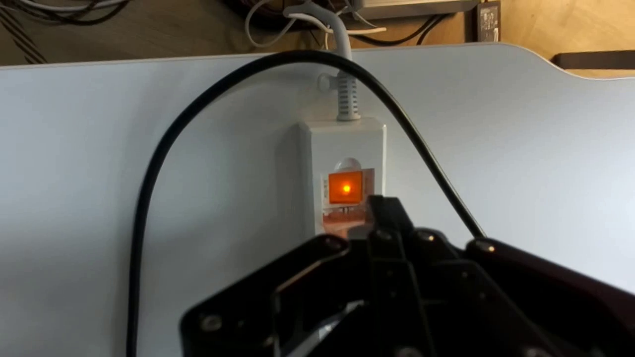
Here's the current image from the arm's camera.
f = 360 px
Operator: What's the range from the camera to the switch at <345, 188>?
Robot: 22.0 centimetres
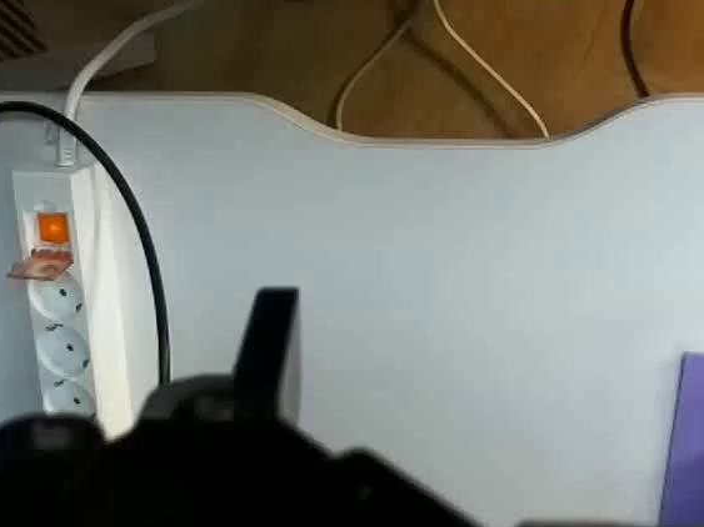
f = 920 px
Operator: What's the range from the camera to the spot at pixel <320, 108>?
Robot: 134.9 centimetres
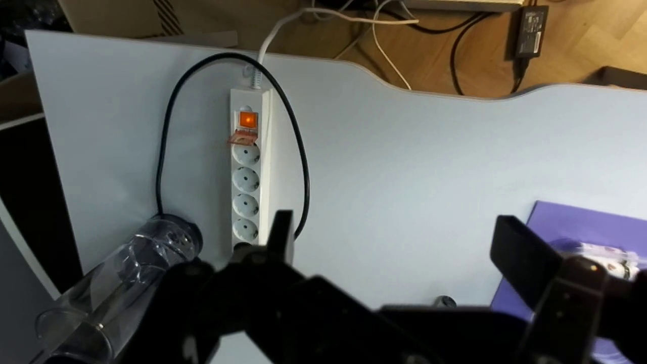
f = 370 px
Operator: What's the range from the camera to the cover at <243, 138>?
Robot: 50.5 centimetres
